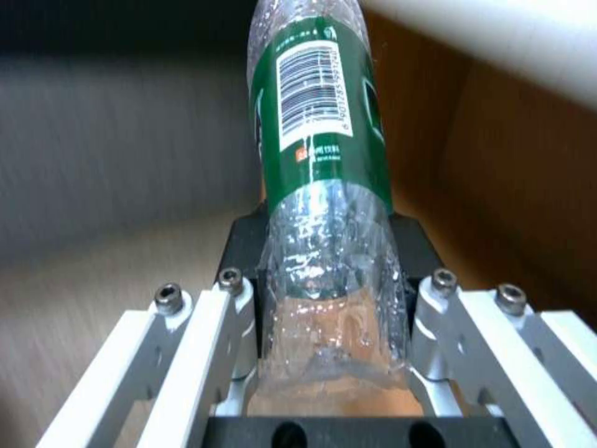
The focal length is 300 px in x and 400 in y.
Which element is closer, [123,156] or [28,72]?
[28,72]

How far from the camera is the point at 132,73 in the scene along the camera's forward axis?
0.32 metres

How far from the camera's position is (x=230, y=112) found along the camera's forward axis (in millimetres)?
389

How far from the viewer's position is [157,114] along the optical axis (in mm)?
352

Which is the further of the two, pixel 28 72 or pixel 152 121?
pixel 152 121

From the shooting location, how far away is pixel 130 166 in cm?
36.8

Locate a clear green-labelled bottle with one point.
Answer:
[320, 156]

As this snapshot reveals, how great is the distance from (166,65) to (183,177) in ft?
0.36

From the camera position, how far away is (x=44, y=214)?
35.0cm

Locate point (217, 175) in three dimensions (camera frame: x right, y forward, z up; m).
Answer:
(-0.114, 0.423, 0.050)

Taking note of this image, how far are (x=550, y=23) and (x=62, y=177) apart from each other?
42.6cm

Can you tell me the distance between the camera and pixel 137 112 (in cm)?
34.3

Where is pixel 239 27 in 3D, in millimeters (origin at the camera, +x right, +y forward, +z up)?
(-67, 340, 166)

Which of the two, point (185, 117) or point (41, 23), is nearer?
point (41, 23)

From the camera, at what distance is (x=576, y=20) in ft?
0.29

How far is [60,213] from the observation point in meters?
0.36

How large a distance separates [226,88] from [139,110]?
0.329 feet

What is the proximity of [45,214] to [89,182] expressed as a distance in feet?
0.19
